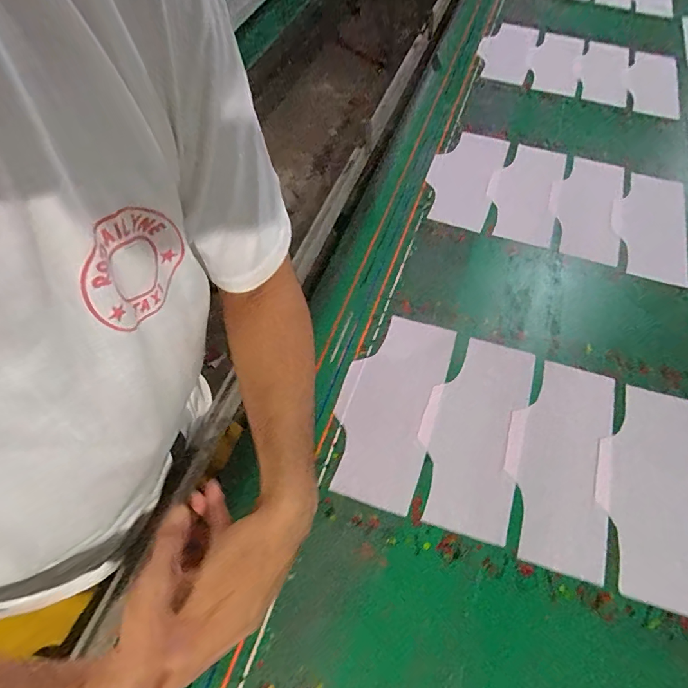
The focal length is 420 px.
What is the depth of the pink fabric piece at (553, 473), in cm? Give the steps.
Edges: (563, 364), (553, 570)
Physical size ≈ 28.0 cm
Size in pixels = √((563 - 553)² + (570 - 364)²) = 206 px
Distance = focal length × physical size / size in pixels = 420 × 28.0 / 206 = 57.1 cm
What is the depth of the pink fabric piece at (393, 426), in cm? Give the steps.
Edges: (410, 320), (360, 502)
Physical size ≈ 26.7 cm
Size in pixels = √((410 - 360)² + (502 - 320)²) = 189 px
Distance = focal length × physical size / size in pixels = 420 × 26.7 / 189 = 59.3 cm
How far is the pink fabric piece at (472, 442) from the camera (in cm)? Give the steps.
Edges: (488, 342), (456, 533)
Physical size ≈ 26.7 cm
Size in pixels = √((488 - 456)² + (533 - 342)²) = 194 px
Distance = focal length × physical size / size in pixels = 420 × 26.7 / 194 = 57.8 cm
